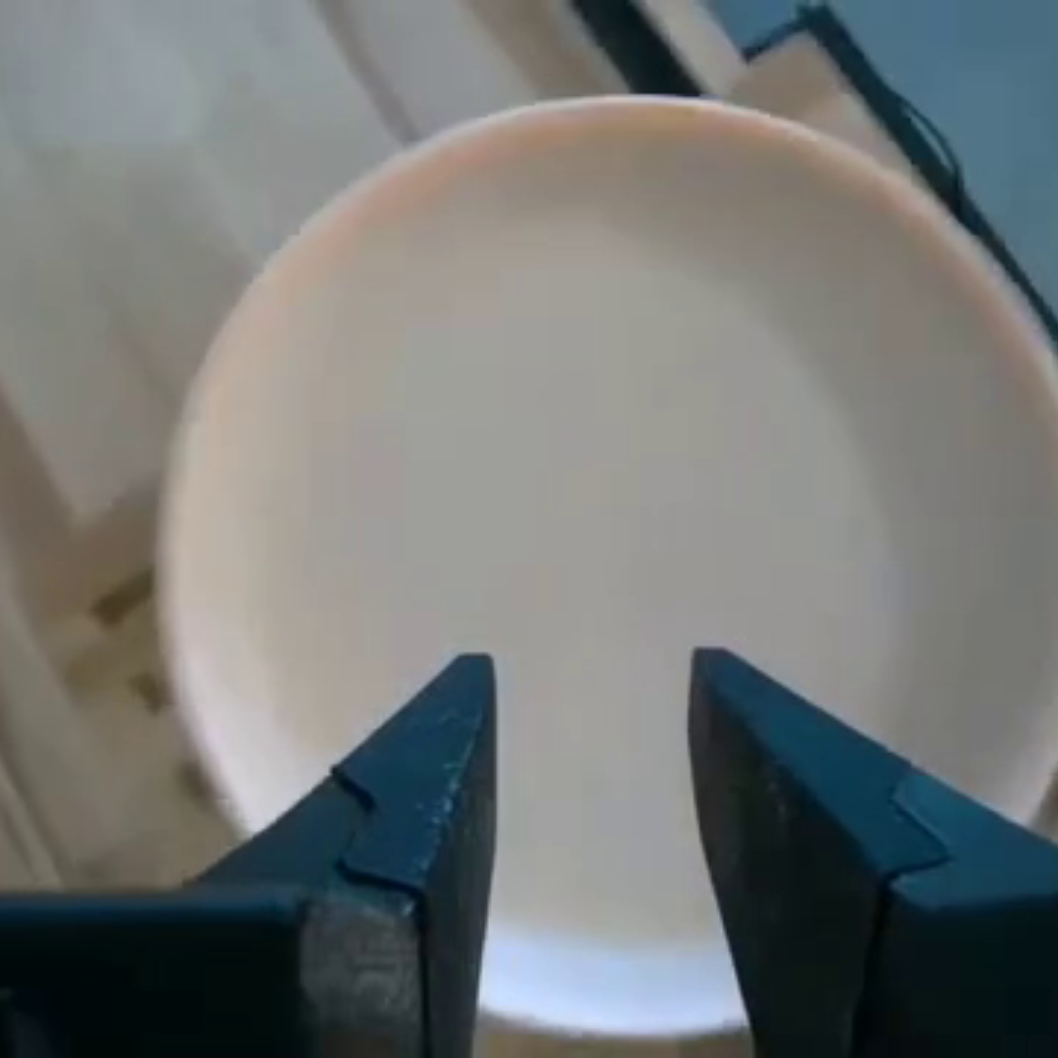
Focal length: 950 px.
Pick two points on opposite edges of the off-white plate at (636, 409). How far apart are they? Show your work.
Real size ≈ 18.6 cm
Edges: (240, 822), (1001, 279)
Size in the image = √((1001 − 240)² + (822 − 279)²) = 935 px
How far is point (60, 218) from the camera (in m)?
0.461
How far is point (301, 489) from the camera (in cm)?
22.2
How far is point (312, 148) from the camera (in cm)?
44.0
